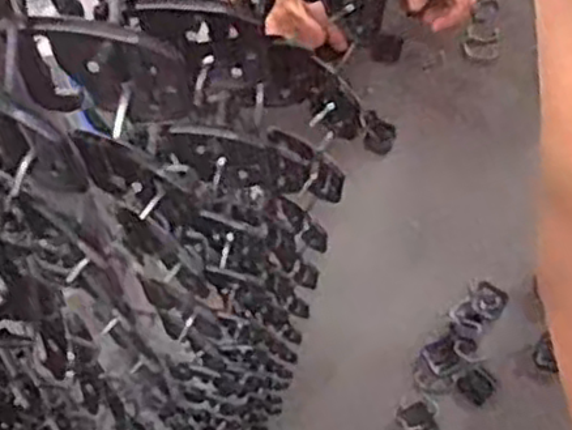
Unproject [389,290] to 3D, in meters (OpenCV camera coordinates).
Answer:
(0.097, 0.071, 0.806)

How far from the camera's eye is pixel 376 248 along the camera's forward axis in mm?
808

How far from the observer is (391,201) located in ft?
2.633

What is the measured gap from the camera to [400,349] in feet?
2.629

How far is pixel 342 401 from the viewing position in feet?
2.595

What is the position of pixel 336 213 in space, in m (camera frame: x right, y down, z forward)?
(0.046, 0.000, 0.804)

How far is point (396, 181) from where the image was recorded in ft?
2.639

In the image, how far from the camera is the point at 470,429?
0.768 m

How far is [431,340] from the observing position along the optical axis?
0.799 m

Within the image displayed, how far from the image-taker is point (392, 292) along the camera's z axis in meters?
0.806

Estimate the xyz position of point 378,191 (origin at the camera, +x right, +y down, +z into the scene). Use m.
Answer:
(0.084, -0.021, 0.802)

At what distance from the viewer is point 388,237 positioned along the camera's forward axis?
806 millimetres
